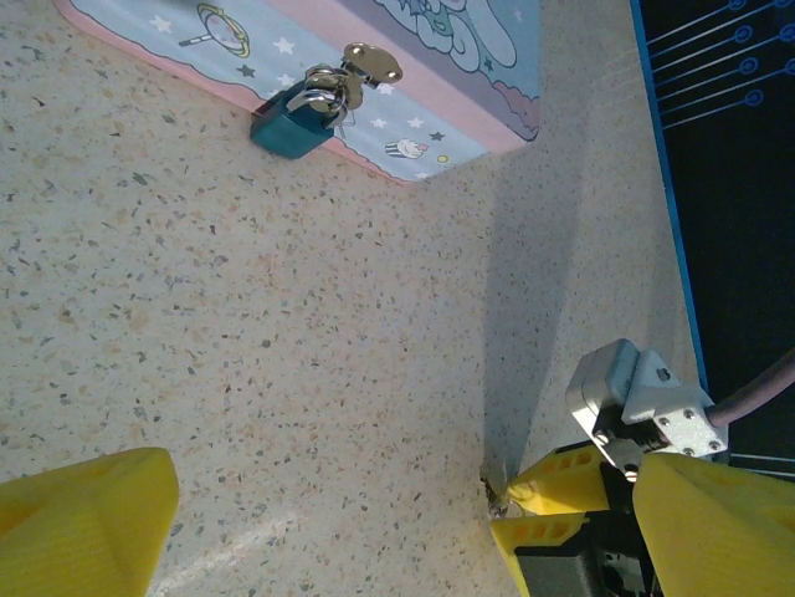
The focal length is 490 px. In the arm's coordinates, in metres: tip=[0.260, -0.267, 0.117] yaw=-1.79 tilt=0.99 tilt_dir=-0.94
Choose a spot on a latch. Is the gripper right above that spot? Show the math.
Latch: at (360, 65)
Where the gripper would land: (187, 440)
Error right in the image ≈ 0.021 m
Error up in the image ≈ 0.123 m
Image right, in the arm's axes = (cos(yaw), sin(yaw)) = (cos(-1.79), sin(-1.79)) = (-0.217, -0.976)
Image up, in the arm's axes = (-sin(yaw), cos(yaw)) = (0.976, -0.217)
Move = error right × image right + error up × image up = 0.021 × (-0.217, -0.976) + 0.123 × (0.976, -0.217) = (0.115, -0.047) m
Goal = tip + move = (0.260, -0.267) + (0.115, -0.047) = (0.375, -0.314) m
Distance to move = √(0.115² + (-0.047)²) = 0.124 m
Lined up (within 0.02 m)? 0.124 ≥ 0.02, so no
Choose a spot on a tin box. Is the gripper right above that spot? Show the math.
Tin box: at (435, 62)
Where the gripper would land: (187, 440)
Error right in the image ≈ 0.042 m
Error up in the image ≈ 0.127 m
Image right, in the arm's axes = (cos(yaw), sin(yaw)) = (cos(-1.79), sin(-1.79)) = (-0.217, -0.976)
Image up, in the arm's axes = (-sin(yaw), cos(yaw)) = (0.976, -0.217)
Move = error right × image right + error up × image up = 0.042 × (-0.217, -0.976) + 0.127 × (0.976, -0.217) = (0.115, -0.069) m
Goal = tip + move = (0.260, -0.267) + (0.115, -0.069) = (0.375, -0.336) m
Distance to move = √(0.115² + (-0.069)²) = 0.134 m
Lined up (within 0.02 m)? 0.134 ≥ 0.02, so no
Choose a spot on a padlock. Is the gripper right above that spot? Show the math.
Padlock: at (293, 121)
Where the gripper would land: (187, 440)
Error right in the image ≈ 0.017 m
Error up in the image ≈ 0.117 m
Image right, in the arm's axes = (cos(yaw), sin(yaw)) = (cos(-1.79), sin(-1.79)) = (-0.217, -0.976)
Image up, in the arm's axes = (-sin(yaw), cos(yaw)) = (0.976, -0.217)
Move = error right × image right + error up × image up = 0.017 × (-0.217, -0.976) + 0.117 × (0.976, -0.217) = (0.111, -0.042) m
Goal = tip + move = (0.260, -0.267) + (0.111, -0.042) = (0.371, -0.309) m
Distance to move = √(0.111² + (-0.042)²) = 0.119 m
Lined up (within 0.02 m)? 0.119 ≥ 0.02, so no
